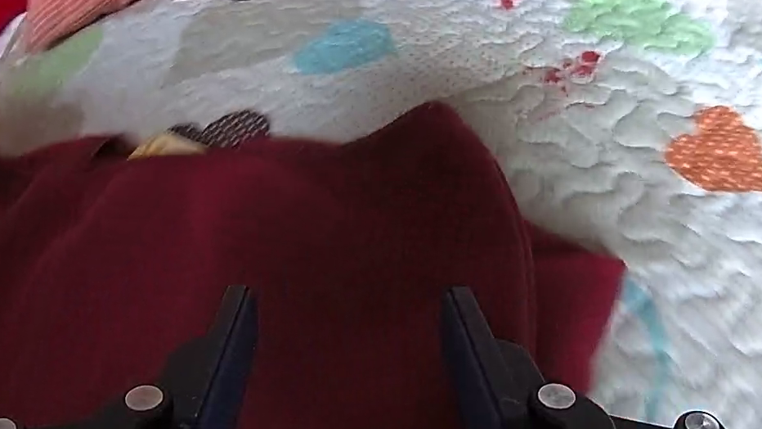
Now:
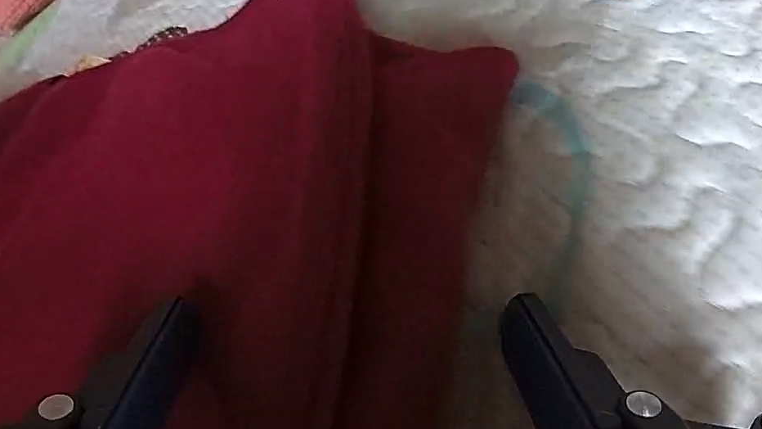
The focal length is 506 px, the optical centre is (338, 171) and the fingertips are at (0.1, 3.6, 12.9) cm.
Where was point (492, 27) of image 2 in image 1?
[593, 207]
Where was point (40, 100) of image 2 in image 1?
[114, 180]
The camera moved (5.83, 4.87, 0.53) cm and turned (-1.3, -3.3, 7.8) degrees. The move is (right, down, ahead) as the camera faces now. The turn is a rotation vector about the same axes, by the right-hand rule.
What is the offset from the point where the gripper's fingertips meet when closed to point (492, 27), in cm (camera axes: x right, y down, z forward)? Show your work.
Same point in image 1: (593, 207)
Lens distortion: too large to triangulate
Depth by eye: about 17.1 cm
Right of the camera: about 5.5 cm
Down from the camera: about -5.2 cm
Offset = (right, down, depth) - fingertips = (5.5, -5.2, 17.1) - (0.1, 3.6, 12.9) = (5.4, -8.8, 4.2) cm
If I closed now, would that point be between the fingertips? no
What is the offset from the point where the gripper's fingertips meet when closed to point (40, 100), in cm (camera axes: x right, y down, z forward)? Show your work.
Same point in image 1: (114, 180)
Lens distortion: too large to triangulate
Depth by eye: about 22.1 cm
Right of the camera: about -15.1 cm
Down from the camera: about -3.6 cm
Offset = (right, down, depth) - fingertips = (-15.1, -3.6, 22.1) - (0.1, 3.6, 12.9) = (-15.2, -7.2, 9.2) cm
If I closed now, would that point be between the fingertips? no
